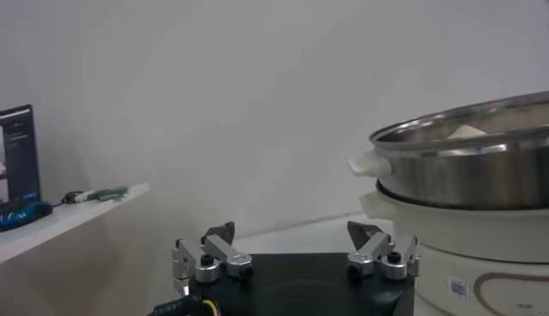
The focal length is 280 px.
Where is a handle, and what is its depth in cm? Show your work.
Pixel: (369, 165)
Opposite edges: (348, 164), (389, 164)
Span in pixels = 389 - 348 = 41 px
True span ≈ 5.6 cm
Distance = focal length × true span / span in pixels = 280 × 5.6 / 41 = 38.2 cm
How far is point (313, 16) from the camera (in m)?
0.65
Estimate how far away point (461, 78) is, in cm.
64.1
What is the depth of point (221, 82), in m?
0.70
